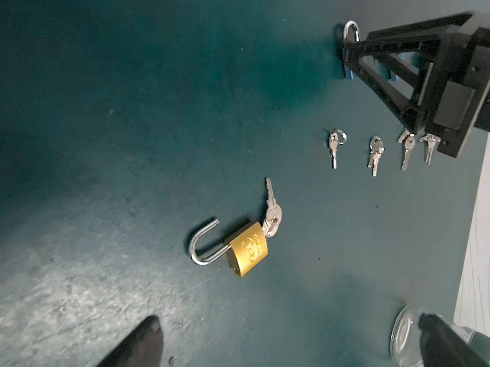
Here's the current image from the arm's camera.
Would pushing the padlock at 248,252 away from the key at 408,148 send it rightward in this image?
no
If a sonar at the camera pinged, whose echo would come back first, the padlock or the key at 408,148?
the padlock
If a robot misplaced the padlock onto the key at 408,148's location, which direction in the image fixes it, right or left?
left
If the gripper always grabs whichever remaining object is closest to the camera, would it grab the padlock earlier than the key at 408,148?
yes
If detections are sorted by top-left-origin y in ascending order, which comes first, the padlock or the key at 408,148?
the key
